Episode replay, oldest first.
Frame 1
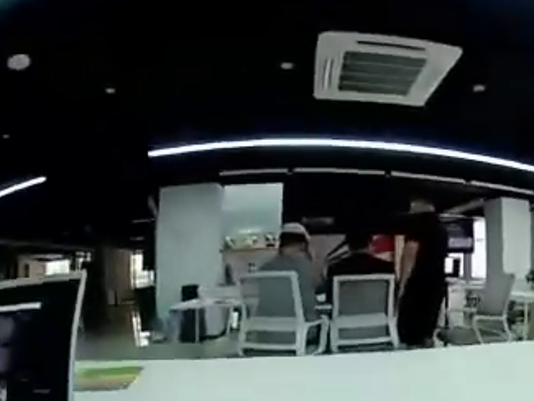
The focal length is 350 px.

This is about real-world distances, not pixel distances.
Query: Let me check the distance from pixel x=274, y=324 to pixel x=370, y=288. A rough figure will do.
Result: About 72 cm apart.
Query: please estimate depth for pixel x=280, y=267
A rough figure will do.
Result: Looks like 232 cm.
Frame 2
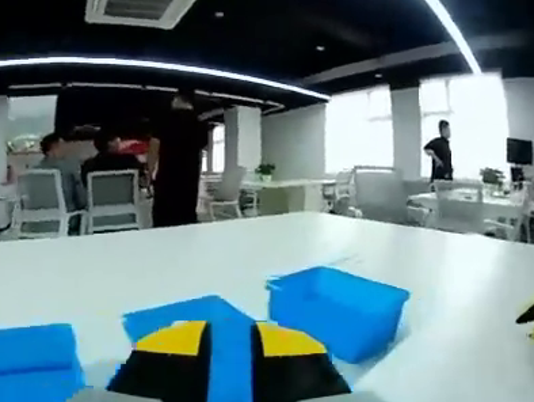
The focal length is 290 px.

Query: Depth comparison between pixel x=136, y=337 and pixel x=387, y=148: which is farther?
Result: Pixel x=387, y=148 is further.
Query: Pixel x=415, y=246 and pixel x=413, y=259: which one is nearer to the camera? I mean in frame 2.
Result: Closer: pixel x=413, y=259
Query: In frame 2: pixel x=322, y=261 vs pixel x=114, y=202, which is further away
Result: That would be pixel x=114, y=202.
